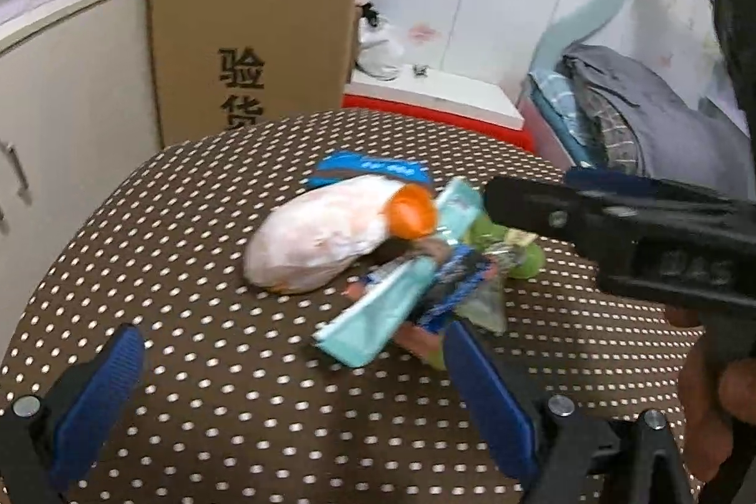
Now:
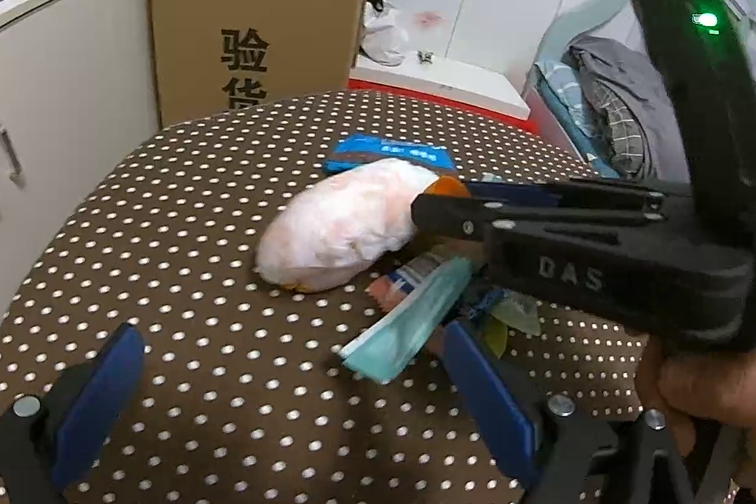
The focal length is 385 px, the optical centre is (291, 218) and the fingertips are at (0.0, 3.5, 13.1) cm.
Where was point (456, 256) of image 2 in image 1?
[420, 259]
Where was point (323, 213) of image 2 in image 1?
[295, 220]
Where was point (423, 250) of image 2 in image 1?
[397, 254]
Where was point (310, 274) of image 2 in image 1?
[289, 274]
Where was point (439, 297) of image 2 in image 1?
[403, 296]
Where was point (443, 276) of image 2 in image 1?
[408, 277]
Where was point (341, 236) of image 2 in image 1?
[310, 238]
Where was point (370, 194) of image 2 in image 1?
[332, 205]
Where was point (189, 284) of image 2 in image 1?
[187, 287]
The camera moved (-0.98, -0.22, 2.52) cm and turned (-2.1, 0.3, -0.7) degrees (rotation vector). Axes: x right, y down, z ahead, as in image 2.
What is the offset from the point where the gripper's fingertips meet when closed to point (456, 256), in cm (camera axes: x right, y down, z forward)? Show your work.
Match in image 1: (420, 259)
Lens distortion: too large to triangulate
Estimated depth ≈ 16.5 cm
Right of the camera ≈ 7.6 cm
Down from the camera ≈ 1.8 cm
From the fingertips = (right, down, depth) - fingertips = (7.6, 1.8, 16.5) - (0.0, 3.5, 13.1) = (7.6, -1.7, 3.4) cm
Is that point where the fingertips would close? no
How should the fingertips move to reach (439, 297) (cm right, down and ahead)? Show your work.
Match in image 1: (403, 296)
Lens distortion: too large to triangulate
Estimated depth ≈ 15.1 cm
Right of the camera ≈ 6.2 cm
Down from the camera ≈ 3.3 cm
From the fingertips = (right, down, depth) - fingertips = (6.2, 3.3, 15.1) - (0.0, 3.5, 13.1) = (6.2, -0.2, 2.0) cm
Is that point where the fingertips would close? no
